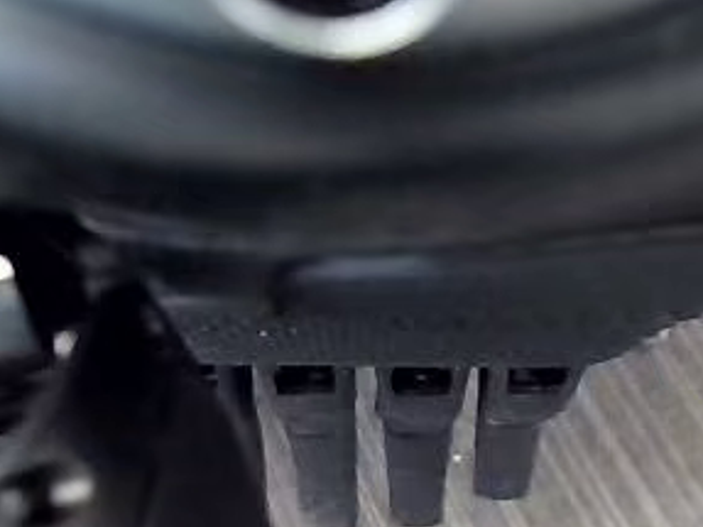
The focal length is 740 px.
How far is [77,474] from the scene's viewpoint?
0.052 m

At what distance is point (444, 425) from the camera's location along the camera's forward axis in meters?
0.146

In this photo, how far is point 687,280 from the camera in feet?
0.233

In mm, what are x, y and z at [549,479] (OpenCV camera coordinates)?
(185, 199, 653)

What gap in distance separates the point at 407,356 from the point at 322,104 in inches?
1.71

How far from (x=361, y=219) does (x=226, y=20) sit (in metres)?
0.017

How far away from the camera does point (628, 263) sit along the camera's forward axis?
69 mm

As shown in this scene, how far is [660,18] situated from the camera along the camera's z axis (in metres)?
0.052

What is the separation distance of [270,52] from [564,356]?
0.056 m

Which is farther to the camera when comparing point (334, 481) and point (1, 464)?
point (334, 481)

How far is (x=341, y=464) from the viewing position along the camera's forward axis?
0.510 feet

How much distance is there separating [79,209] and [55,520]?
0.91 inches

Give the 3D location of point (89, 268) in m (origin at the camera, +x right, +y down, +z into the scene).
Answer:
(-0.021, 0.001, 0.064)

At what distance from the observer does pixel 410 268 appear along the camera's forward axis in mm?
70

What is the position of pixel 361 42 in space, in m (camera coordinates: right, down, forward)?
(0.001, -0.014, 0.053)

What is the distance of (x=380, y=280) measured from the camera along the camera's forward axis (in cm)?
7.3

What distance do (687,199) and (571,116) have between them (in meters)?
0.014

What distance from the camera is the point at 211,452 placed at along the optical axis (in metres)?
0.064

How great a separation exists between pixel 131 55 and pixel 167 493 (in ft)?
0.104

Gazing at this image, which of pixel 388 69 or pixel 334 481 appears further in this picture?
pixel 334 481
